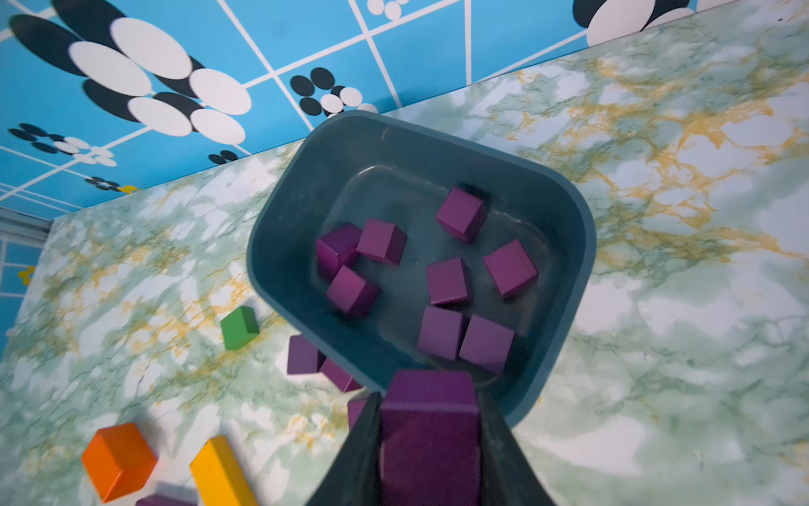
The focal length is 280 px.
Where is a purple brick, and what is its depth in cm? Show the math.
Pixel: (383, 239)
Endpoints: (361, 234), (403, 248)
Size in the image = sqrt((403 - 361)^2 + (248 - 234)^2) = 44 px
Actual size: about 3.9 cm
Distance = focal length * actual size / size in the image = 280 * 3.9 / 44 = 24.8 cm
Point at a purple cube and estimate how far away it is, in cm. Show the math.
Pixel: (510, 266)
Endpoints: (493, 279), (530, 259)
Size in the image = sqrt((530 - 493)^2 + (279 - 259)^2) = 42 px
Actual size: about 2.9 cm
Distance = focal length * actual size / size in the image = 280 * 2.9 / 42 = 19.3 cm
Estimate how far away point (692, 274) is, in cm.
19.7
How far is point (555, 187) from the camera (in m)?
0.179
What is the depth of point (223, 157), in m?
0.388
